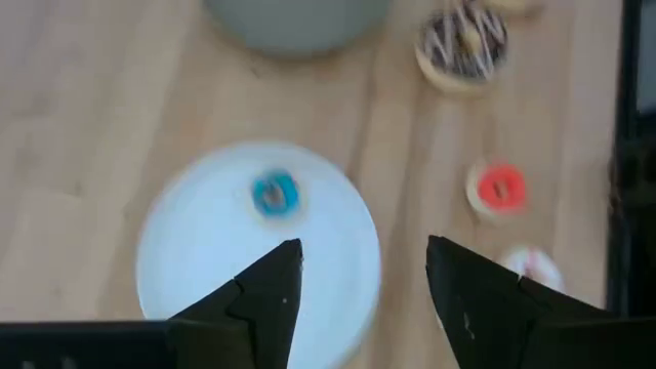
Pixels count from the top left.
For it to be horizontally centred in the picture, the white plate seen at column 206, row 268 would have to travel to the right.
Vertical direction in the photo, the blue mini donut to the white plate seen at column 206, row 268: down.
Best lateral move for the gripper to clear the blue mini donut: right.
